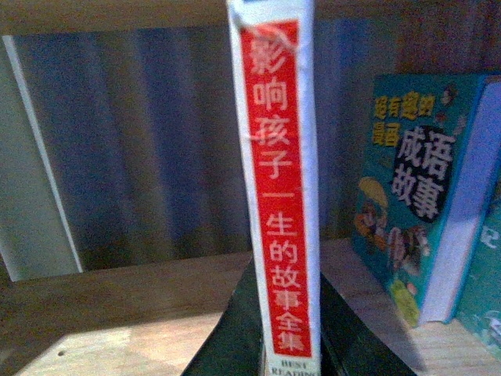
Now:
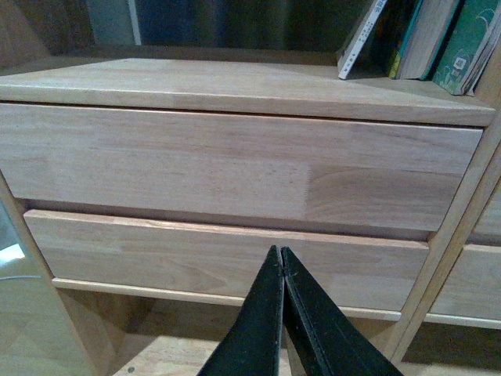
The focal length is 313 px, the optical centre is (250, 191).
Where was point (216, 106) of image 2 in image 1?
out of view
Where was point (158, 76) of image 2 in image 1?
out of view
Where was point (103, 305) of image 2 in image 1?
out of view
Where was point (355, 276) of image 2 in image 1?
out of view
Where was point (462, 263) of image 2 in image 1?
out of view
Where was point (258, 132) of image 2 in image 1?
out of view
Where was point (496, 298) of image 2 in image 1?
out of view
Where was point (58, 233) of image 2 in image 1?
out of view
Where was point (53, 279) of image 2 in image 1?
out of view
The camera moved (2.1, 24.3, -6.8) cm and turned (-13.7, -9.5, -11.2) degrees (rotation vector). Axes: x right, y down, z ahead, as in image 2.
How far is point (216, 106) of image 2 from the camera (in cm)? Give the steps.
Match in image 1: out of view, so can't triangulate
Depth ~ 32.1 cm
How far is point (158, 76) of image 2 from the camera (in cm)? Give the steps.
Match in image 1: out of view, so can't triangulate
Depth ~ 37.8 cm
